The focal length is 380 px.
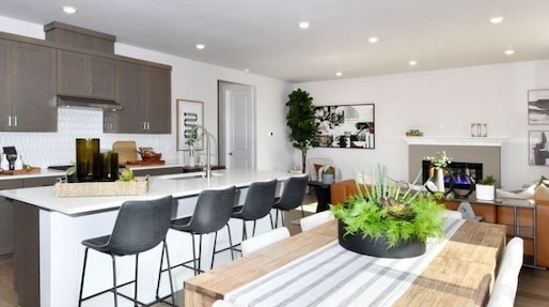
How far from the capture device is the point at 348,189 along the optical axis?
16.7ft

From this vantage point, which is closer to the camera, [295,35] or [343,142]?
[295,35]

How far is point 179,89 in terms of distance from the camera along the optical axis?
6.30 metres

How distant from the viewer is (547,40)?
549 centimetres

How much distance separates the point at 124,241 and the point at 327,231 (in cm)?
119

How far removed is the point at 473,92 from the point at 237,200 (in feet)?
19.2

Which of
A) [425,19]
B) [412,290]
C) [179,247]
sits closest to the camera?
[412,290]

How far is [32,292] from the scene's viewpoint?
2.56 metres

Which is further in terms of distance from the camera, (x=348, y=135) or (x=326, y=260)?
(x=348, y=135)

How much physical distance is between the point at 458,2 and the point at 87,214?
396 cm

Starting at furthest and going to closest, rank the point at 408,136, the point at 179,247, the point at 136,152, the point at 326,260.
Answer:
the point at 408,136
the point at 136,152
the point at 179,247
the point at 326,260

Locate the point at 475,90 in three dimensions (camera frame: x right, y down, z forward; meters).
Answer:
(3.84, -1.21, 7.47)

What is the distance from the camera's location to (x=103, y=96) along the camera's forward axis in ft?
16.0

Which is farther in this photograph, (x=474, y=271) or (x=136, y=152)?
(x=136, y=152)

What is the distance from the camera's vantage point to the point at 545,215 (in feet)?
12.6

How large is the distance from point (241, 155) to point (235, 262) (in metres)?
6.65

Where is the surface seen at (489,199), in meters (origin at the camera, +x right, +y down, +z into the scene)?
(2.18, 0.46, 4.01)

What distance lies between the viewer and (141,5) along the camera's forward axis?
151 inches

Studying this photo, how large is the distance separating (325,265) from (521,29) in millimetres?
4878

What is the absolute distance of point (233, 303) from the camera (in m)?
1.20

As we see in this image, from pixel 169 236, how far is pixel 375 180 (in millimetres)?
1849

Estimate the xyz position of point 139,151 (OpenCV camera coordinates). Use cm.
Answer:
(-204, -3, 558)

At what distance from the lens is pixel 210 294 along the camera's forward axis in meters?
1.27
